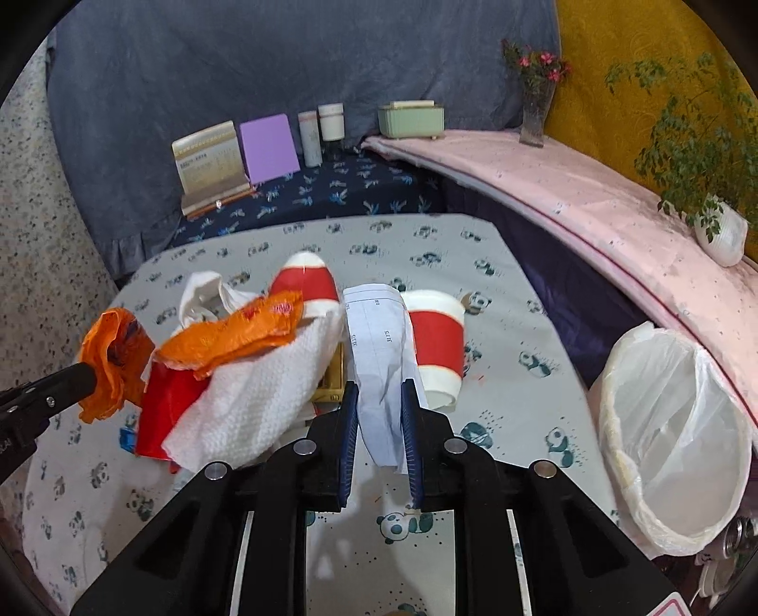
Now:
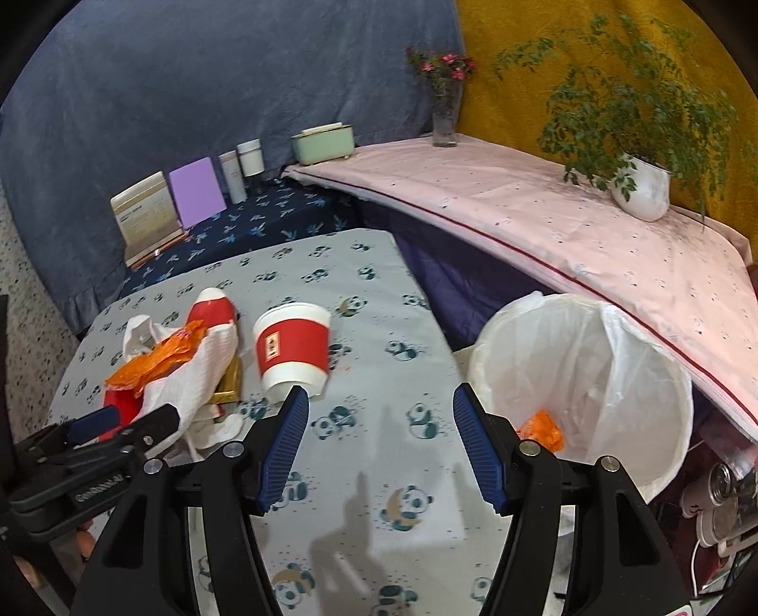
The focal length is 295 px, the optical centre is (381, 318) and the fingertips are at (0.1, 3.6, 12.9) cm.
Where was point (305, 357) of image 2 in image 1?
[445, 361]
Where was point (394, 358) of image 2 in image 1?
[529, 372]
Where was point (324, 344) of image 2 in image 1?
[460, 346]
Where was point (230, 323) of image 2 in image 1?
[336, 301]
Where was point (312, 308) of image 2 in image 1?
[447, 300]
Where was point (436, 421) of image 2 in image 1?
[572, 449]
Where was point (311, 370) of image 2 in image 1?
[450, 377]
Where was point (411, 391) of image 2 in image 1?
[548, 413]
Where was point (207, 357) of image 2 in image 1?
[319, 345]
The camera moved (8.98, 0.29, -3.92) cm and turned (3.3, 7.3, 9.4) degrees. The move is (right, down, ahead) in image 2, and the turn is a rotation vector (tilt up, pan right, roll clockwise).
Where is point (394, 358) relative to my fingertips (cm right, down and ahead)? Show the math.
In image 1: (529, 372)
Lens distortion: too large to triangulate
Depth by eye ≈ 27.4 cm
Right of the camera = (x − centre x) × depth ÷ focal length = (394 − 381) × 27.4 ÷ 295 = 1.2 cm
Down from the camera = (y − centre y) × depth ÷ focal length = (358 − 318) × 27.4 ÷ 295 = 3.7 cm
Offset = (right, down, depth) − fingertips = (1.2, 3.7, 27.4) − (0.1, 3.6, 12.9) = (1.1, 0.1, 14.5) cm
Would the fingertips close on that exact spot? no
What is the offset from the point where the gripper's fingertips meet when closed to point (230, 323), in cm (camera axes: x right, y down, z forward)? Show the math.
In image 1: (336, 301)
Lens distortion: too large to triangulate
Depth by eye ≈ 29.4 cm
Right of the camera ≈ -16.5 cm
Down from the camera ≈ 0.5 cm
Offset = (right, down, depth) − fingertips = (-16.5, 0.5, 29.4) − (0.1, 3.6, 12.9) = (-16.6, -3.1, 16.5) cm
Would the fingertips close on that exact spot? no
